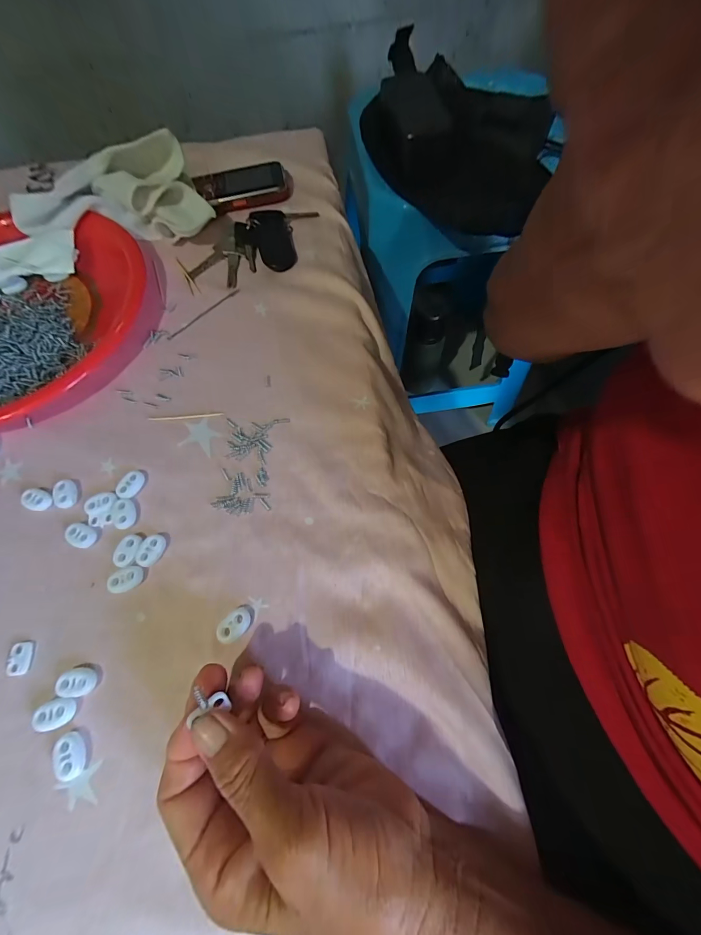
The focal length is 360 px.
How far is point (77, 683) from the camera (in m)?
0.213
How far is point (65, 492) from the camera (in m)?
0.260
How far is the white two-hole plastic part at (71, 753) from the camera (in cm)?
20.1
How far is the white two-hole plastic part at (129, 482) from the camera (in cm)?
26.4
